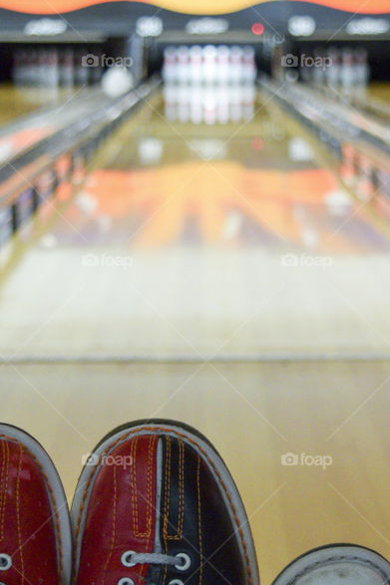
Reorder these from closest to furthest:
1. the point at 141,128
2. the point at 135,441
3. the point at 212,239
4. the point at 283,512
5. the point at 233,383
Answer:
the point at 135,441 < the point at 283,512 < the point at 233,383 < the point at 212,239 < the point at 141,128

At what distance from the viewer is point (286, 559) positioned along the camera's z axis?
1.05 m

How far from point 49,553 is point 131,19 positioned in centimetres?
663

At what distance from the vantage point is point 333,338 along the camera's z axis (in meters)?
1.92

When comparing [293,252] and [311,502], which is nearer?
[311,502]

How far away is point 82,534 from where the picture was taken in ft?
2.97

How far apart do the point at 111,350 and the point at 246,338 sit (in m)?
0.27

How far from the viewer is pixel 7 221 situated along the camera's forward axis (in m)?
3.08

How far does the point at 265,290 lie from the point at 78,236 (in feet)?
2.72

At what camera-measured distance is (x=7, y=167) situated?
381 centimetres

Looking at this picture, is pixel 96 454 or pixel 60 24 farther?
pixel 60 24

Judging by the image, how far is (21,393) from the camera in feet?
5.10

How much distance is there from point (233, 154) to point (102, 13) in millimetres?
3168

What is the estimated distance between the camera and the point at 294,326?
2002 millimetres

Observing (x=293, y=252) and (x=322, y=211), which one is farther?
(x=322, y=211)

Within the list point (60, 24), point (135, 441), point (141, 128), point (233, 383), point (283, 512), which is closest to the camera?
point (135, 441)

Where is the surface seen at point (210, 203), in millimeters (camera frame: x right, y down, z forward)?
(55, -295, 3367)

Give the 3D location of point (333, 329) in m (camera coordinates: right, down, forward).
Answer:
(0.28, 0.08, 1.99)

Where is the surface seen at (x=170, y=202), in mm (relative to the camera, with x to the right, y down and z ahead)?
(-83, -300, 3398)

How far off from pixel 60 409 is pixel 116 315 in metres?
0.65

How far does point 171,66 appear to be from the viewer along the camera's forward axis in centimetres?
734

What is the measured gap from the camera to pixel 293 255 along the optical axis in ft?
8.67

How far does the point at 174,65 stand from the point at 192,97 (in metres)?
0.67
